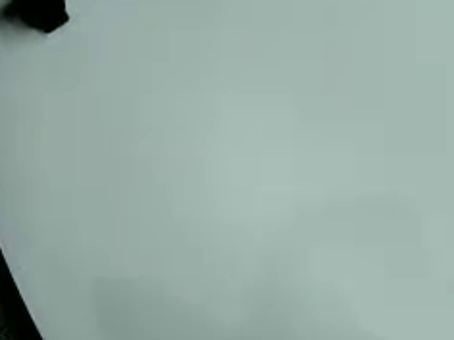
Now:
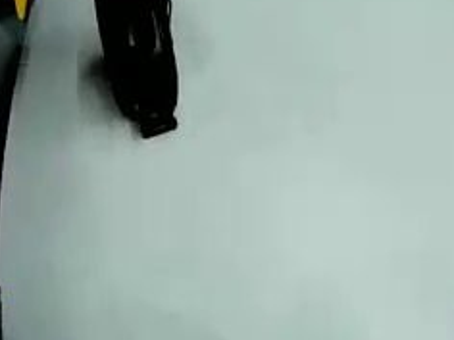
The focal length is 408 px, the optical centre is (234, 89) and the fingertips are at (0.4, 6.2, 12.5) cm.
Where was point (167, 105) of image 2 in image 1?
[60, 8]
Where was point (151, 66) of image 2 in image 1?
out of view
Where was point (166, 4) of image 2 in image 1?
out of view
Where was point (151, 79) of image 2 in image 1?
out of view
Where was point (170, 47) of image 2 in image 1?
out of view
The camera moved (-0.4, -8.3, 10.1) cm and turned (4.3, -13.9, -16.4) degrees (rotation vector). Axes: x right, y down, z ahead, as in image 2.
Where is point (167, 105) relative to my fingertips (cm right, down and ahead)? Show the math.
Match in image 1: (60, 8)
Lens distortion: too large to triangulate
Depth ≈ 25.9 cm
Right of the camera = (x − centre x) × depth / focal length = (167 − 234) × 25.9 / 408 = -4.3 cm
Down from the camera = (y − centre y) × depth / focal length = (105 − 89) × 25.9 / 408 = 1.0 cm
Offset = (right, down, depth) − fingertips = (-4.3, 1.0, 25.9) − (0.4, 6.2, 12.5) = (-4.7, -5.2, 13.4) cm
Would the fingertips close on that exact spot? no
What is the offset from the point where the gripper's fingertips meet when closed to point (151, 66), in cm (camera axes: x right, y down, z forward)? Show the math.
Match in image 1: out of view, so can't triangulate
Depth ≈ 25.1 cm
Right of the camera = (x − centre x) × depth / focal length = (151 − 234) × 25.1 / 408 = -5.1 cm
Down from the camera = (y − centre y) × depth / focal length = (66 − 89) × 25.1 / 408 = -1.4 cm
Offset = (right, down, depth) − fingertips = (-5.1, -1.4, 25.1) − (0.4, 6.2, 12.5) = (-5.5, -7.6, 12.6) cm
Would the fingertips close on that exact spot? no
